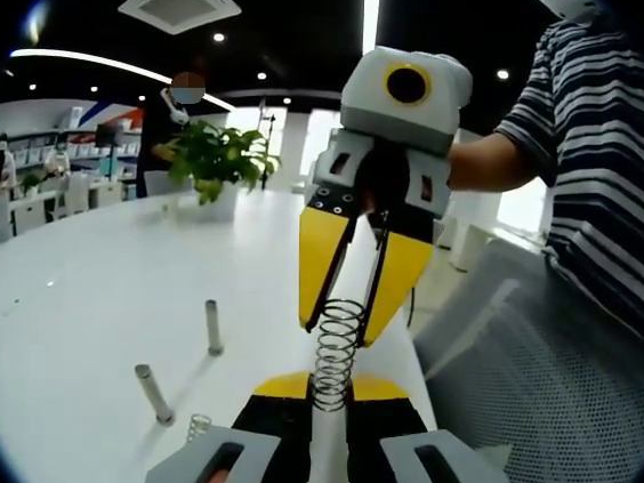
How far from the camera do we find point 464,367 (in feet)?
0.662

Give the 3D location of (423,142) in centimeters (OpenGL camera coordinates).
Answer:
(6.4, 6.6, -13.8)

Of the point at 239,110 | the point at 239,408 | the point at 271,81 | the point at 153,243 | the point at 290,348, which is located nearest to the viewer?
the point at 239,408

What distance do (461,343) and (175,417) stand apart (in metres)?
0.293

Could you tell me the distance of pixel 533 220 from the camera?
2.760 m

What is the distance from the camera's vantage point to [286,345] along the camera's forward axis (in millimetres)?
239

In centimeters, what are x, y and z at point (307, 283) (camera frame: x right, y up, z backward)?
(-0.5, -1.5, -8.6)

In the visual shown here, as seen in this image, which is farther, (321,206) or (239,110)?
(239,110)

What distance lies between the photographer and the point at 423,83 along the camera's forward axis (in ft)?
0.360

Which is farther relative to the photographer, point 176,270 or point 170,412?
point 176,270

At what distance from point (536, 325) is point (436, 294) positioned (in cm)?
242.0

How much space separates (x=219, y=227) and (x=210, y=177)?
16.2 centimetres

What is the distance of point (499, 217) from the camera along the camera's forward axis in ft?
10.934

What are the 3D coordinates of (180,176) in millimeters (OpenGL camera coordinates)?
(-458, 218, -672)

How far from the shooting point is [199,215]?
72.7cm

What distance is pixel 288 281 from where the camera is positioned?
39.3 cm

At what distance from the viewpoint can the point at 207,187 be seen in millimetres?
647

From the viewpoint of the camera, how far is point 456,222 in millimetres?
3909

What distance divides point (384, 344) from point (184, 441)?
0.234 meters

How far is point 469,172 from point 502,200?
170.39 inches

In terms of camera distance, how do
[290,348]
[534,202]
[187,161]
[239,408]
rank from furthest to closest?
[534,202]
[187,161]
[290,348]
[239,408]

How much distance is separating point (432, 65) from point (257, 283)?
1.163 ft

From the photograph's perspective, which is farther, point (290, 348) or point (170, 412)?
point (290, 348)
